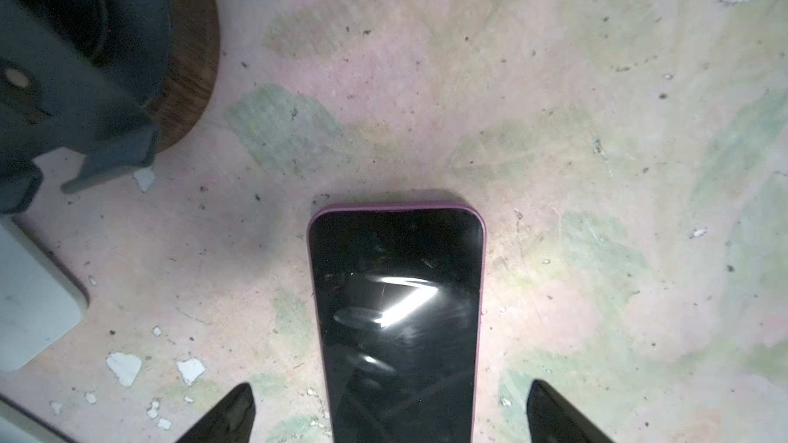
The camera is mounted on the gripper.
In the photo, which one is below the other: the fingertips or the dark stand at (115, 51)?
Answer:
the fingertips
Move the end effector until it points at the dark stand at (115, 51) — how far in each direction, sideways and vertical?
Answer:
left by 3.5 in, then up by 3.6 in
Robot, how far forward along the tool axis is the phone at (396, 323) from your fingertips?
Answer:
1.3 in
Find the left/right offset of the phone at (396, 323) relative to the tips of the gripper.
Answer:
right by 0.1 in
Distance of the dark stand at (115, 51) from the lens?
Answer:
3.8 in
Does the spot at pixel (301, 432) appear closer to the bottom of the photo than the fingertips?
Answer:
yes
